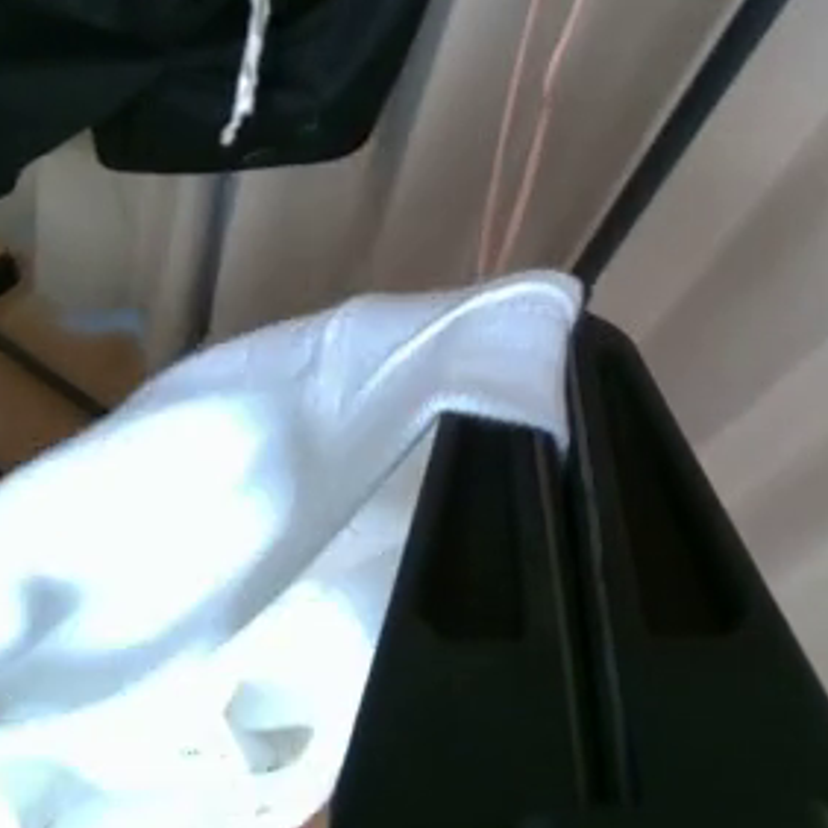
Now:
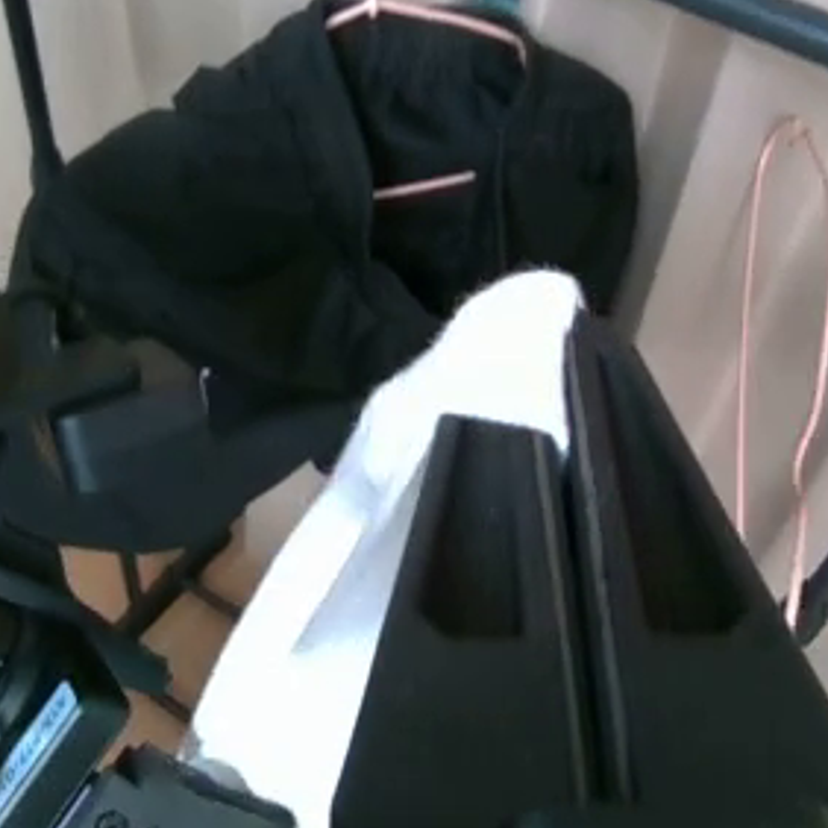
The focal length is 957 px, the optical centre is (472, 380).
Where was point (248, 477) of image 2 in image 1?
[6, 126]
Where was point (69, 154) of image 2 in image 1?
out of view
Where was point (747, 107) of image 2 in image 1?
out of view
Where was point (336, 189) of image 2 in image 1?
out of view
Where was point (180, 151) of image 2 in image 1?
out of view
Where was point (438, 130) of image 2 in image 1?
out of view
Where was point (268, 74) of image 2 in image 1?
out of view
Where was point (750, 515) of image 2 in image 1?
[536, 256]
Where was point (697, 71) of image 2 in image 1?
out of view
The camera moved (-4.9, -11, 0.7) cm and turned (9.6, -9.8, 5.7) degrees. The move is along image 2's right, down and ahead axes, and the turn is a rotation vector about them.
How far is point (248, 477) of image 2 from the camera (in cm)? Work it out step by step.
In image 1: (6, 126)
Lens distortion: small
With the camera's turn undone = (6, 126) rotated by (-9.6, 9.8, -5.7) degrees = (191, 338)
Shift in y = 338 − 477 = -139 px
Pixels from centre = 338 − 380 = -42 px
Depth = (focal length × move down − pixels from centre × move ahead) ÷ shift = (957 × (-11) − (-42) × 0.7) ÷ (-139) = (-10527 − (-29.4)) ÷ (-139) = -10497.6 ÷ (-139) = 75.5 cm
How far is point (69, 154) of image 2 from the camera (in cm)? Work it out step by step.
In image 1: out of view, so can't triangulate
Estimated depth ≈ 115.7 cm
